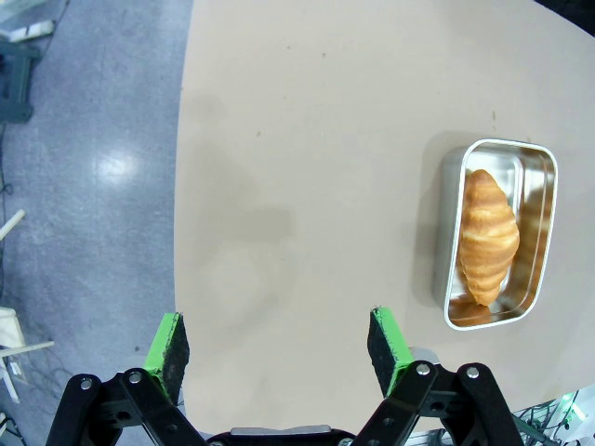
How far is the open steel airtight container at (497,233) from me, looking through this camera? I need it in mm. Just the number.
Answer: 286
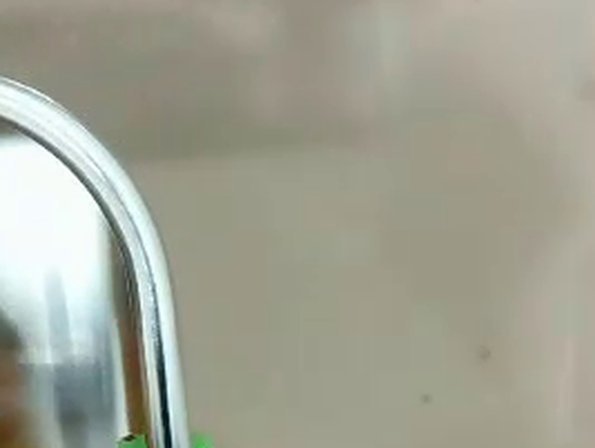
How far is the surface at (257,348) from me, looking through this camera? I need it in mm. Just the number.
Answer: 285
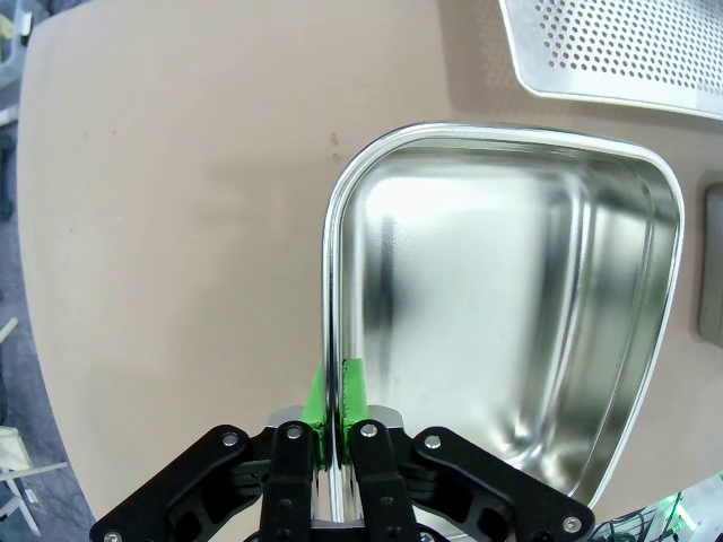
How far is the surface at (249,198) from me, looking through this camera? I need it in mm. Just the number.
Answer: 303
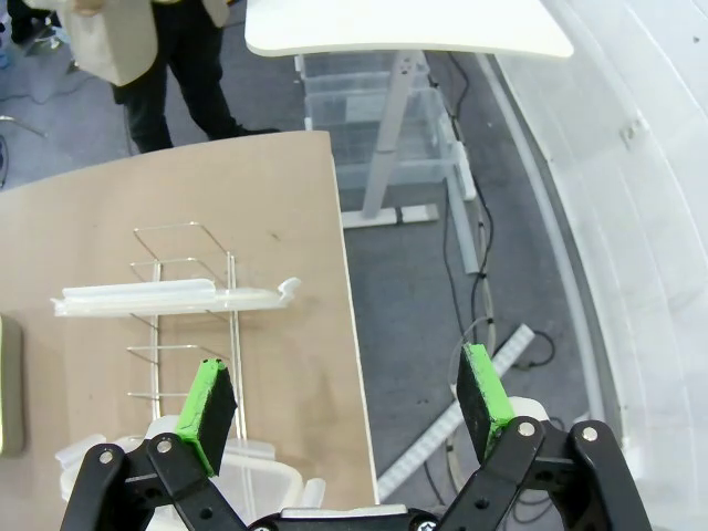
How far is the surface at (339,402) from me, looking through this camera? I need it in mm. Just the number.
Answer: 381
